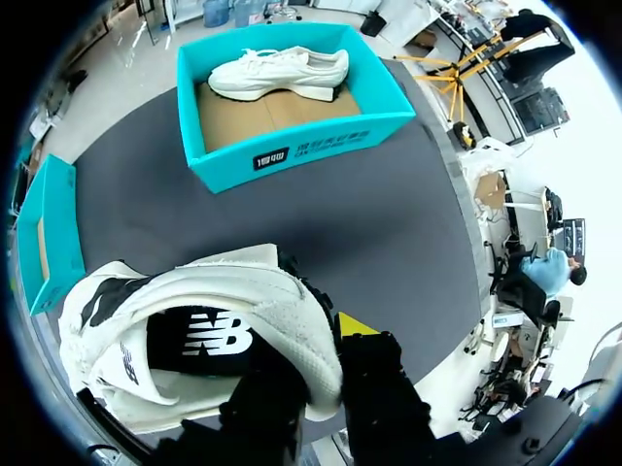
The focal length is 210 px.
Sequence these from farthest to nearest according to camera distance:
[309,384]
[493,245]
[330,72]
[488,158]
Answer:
1. [493,245]
2. [488,158]
3. [330,72]
4. [309,384]

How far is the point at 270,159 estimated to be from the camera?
289 mm

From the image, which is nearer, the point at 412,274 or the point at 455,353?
the point at 412,274

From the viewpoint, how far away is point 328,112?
0.39 m

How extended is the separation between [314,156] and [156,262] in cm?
36.1

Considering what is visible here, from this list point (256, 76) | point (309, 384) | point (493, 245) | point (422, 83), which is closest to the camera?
point (309, 384)

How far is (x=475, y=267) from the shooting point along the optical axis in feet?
1.75

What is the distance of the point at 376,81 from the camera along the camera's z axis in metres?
0.32

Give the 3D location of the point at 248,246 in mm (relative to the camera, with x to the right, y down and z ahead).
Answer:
(-137, 12, 339)

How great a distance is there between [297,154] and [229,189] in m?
0.14

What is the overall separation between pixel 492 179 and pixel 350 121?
2.19 m

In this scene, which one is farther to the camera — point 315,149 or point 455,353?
point 455,353

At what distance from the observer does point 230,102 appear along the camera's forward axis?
32.3cm

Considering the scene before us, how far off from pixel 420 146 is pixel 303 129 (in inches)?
15.04

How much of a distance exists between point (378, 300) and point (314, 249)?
179 millimetres

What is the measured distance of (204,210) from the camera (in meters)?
0.32

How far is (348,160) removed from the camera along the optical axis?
1.317 ft

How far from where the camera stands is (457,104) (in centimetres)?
172.3

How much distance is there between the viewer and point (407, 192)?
44.5 centimetres

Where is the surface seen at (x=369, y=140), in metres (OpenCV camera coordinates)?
(0.087, -0.199, 0.371)

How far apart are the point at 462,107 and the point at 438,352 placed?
209.6 centimetres

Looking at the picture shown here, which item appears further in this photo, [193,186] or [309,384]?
[193,186]

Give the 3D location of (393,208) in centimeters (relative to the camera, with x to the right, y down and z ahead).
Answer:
(14.6, -6.8, 43.0)
